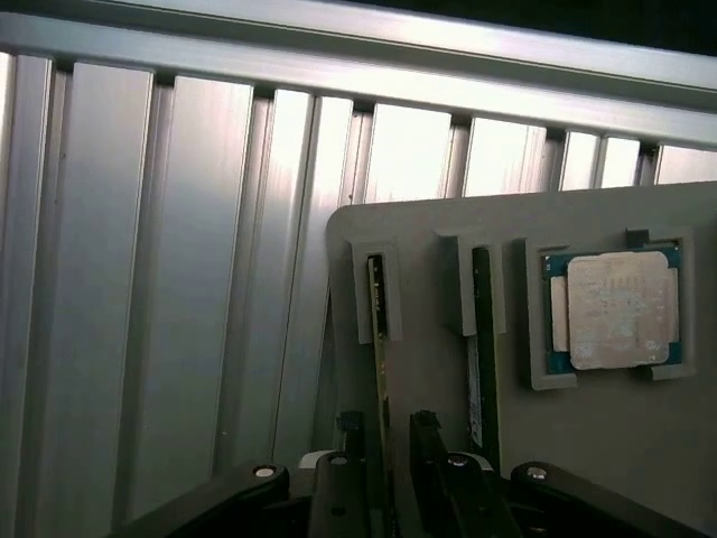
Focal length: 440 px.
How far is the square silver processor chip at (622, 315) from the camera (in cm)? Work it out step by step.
Actual span ~ 4.3 cm
Edge pixels: (621, 252), (623, 366)
Apparent span = sqrt((623 - 621)**2 + (366 - 252)**2) = 114 px
Distance from the camera = focal length * actual span / apparent span = 440 * 4.3 / 114 = 16.6 cm
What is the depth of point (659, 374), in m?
0.168
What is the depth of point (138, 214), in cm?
17.7
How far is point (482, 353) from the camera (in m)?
0.155
